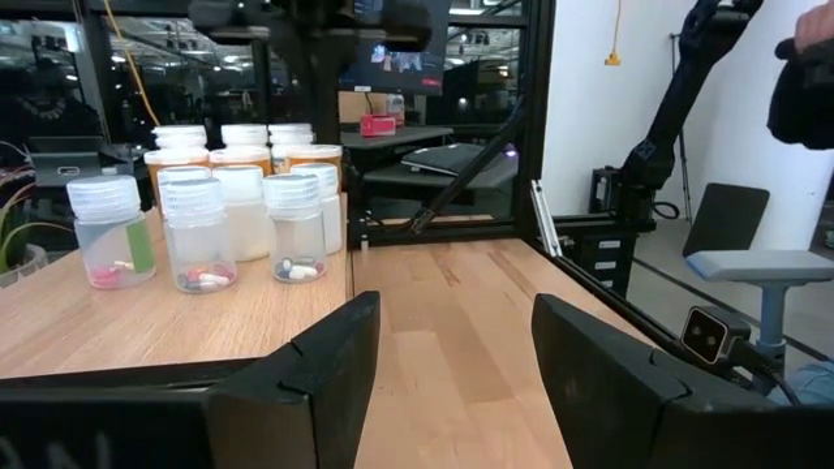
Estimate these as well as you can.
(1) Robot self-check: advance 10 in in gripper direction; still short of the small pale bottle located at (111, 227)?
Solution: no
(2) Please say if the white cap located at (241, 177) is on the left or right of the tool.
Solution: left
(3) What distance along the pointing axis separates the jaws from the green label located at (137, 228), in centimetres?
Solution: 12.1 cm
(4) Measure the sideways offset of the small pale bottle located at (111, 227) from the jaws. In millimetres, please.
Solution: left 172 mm
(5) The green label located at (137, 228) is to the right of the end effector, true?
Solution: no
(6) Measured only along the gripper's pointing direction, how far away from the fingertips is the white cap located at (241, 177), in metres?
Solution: 0.180 m
